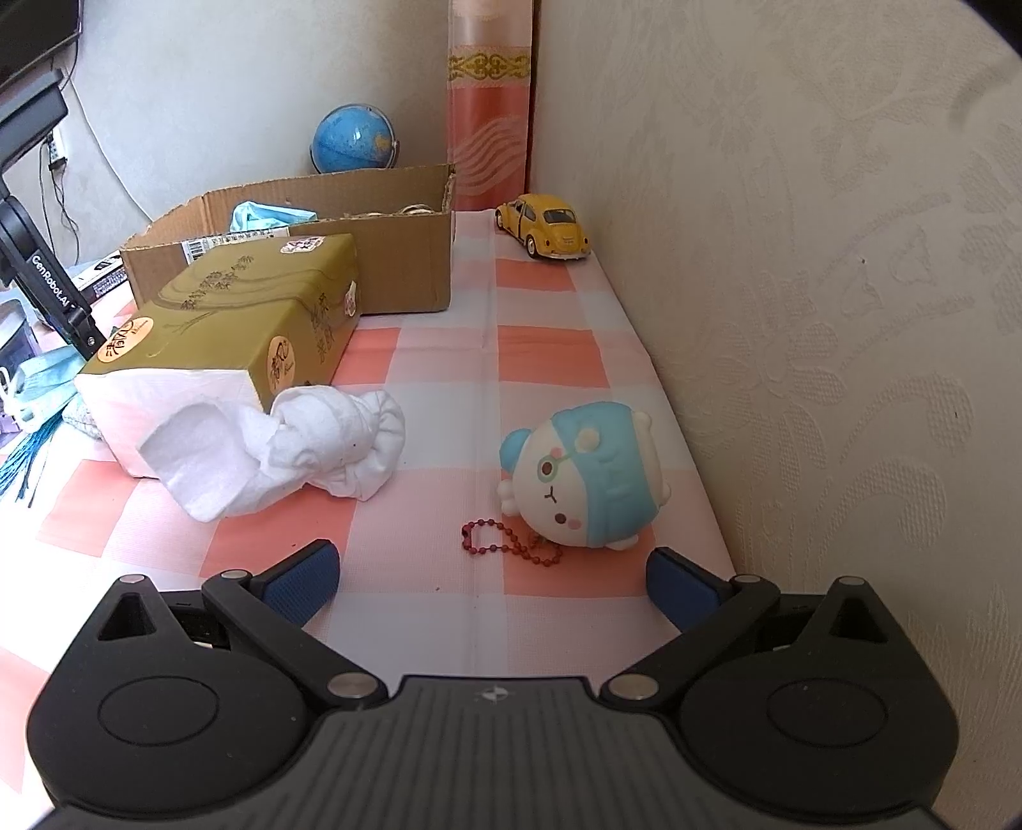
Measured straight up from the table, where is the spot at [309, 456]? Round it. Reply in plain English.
Measured up from the table, the spot at [309, 456] is at 4 centimetres.
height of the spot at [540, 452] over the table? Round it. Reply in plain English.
The spot at [540, 452] is 4 centimetres above the table.
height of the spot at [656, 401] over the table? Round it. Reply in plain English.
The spot at [656, 401] is 0 centimetres above the table.
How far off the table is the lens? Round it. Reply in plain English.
The camera is 14 centimetres above the table.
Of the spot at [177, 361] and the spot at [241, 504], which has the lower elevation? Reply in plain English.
Of the spot at [177, 361] and the spot at [241, 504], the spot at [241, 504] is lower.
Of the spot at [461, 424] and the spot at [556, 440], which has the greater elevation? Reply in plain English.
The one that's higher is the spot at [556, 440].
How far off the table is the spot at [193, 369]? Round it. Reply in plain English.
Relative to the table, the height of the spot at [193, 369] is 6 centimetres.
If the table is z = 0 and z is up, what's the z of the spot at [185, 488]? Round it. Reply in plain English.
The spot at [185, 488] is 4 centimetres above the table.
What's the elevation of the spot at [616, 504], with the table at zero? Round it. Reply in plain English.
Measured up from the table, the spot at [616, 504] is at 3 centimetres.
